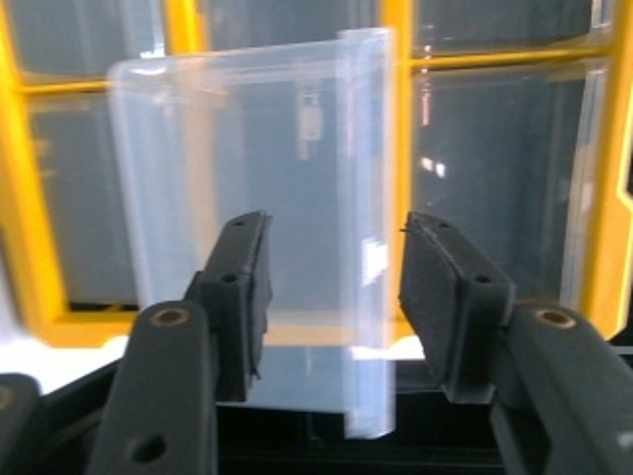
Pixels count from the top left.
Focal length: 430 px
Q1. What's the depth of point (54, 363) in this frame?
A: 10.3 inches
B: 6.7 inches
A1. A

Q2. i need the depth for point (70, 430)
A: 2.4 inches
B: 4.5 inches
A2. A

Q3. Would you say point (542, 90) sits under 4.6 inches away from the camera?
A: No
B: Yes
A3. A

